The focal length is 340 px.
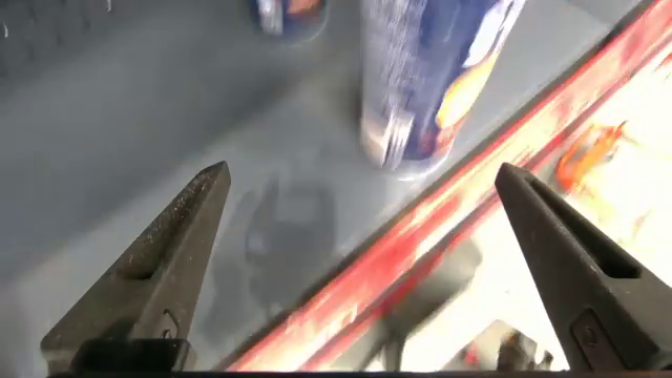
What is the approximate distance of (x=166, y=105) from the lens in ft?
0.75

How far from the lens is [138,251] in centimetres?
8.2

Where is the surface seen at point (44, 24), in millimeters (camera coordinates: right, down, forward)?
(-191, -112, 225)

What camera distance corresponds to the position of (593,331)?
7.5 centimetres

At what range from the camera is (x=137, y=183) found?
0.698 feet

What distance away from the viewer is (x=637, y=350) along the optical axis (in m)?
0.06

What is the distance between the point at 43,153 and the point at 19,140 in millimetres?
22

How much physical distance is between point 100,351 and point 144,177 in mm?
176

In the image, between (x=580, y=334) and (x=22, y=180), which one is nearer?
(x=580, y=334)

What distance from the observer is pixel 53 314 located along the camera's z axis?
0.19 metres

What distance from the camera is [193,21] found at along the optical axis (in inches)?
9.82

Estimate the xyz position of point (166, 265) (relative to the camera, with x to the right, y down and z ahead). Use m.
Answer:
(-0.038, 0.017, 0.078)

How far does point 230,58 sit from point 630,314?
24.9cm

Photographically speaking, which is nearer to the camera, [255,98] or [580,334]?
[580,334]

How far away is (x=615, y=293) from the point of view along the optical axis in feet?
0.23

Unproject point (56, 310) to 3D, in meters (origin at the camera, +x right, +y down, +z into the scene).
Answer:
(-0.157, 0.066, 0.192)

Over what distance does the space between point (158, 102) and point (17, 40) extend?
0.10 metres

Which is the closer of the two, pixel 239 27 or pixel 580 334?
pixel 580 334

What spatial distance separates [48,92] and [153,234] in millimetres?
224

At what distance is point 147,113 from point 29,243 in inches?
4.12

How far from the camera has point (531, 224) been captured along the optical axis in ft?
0.33
